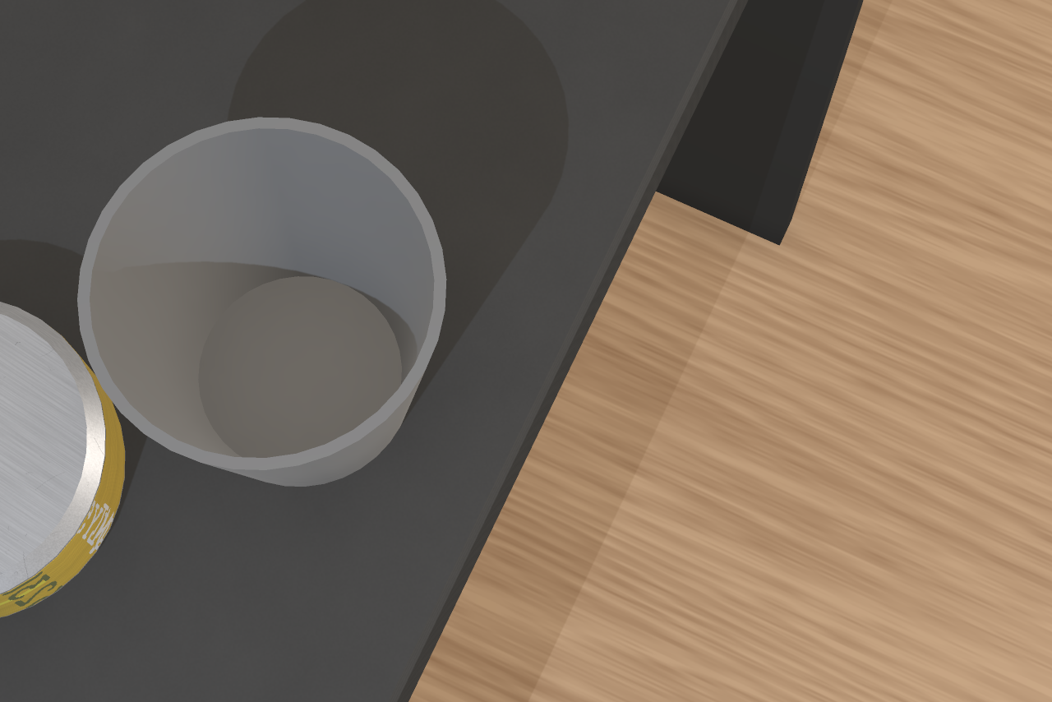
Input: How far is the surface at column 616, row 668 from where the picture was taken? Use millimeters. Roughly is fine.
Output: It's 1355 millimetres away.
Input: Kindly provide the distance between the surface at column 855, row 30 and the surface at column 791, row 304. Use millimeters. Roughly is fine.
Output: Close to 206 millimetres.
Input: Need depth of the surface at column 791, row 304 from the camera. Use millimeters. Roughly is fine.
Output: About 1419 millimetres.
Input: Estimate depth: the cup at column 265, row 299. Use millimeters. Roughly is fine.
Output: Roughly 596 millimetres.
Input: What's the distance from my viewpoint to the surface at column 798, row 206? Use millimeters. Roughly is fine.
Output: 1437 millimetres from the camera.
